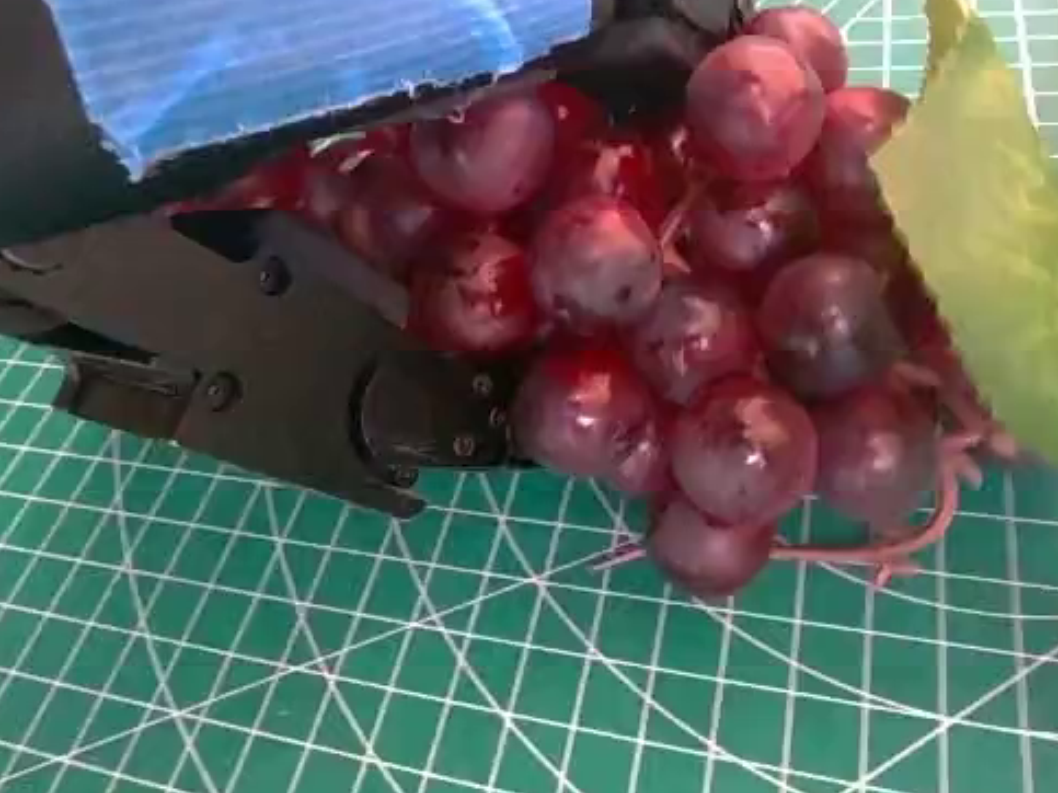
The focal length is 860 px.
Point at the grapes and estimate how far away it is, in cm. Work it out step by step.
Position in the image: (702, 301)
Edge pixels: (639, 363), (745, 306)
Span in pixels = sqrt((745 - 639)^2 + (363 - 306)^2) = 120 px
True span: about 1.5 cm
Depth = focal length * true span / span in pixels = 860 * 1.5 / 120 = 10.8 cm
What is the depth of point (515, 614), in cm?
13.2
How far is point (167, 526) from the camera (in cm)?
15.7
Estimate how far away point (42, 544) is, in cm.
16.0
